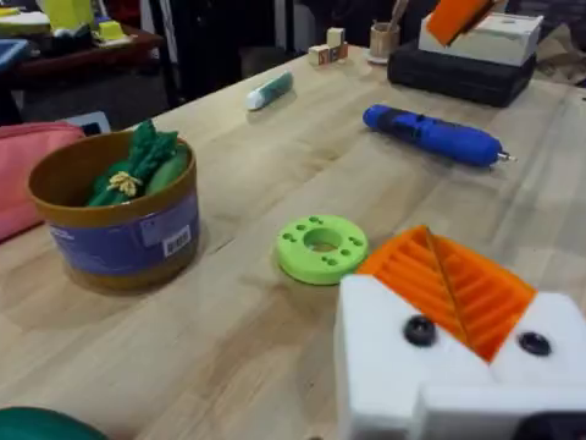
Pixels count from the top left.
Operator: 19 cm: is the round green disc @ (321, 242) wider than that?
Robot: nope
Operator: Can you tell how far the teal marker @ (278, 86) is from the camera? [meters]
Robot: roughly 0.783 m
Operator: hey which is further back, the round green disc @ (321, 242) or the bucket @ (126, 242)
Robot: the round green disc
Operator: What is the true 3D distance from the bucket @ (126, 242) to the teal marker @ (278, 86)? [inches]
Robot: roughly 19.8 in
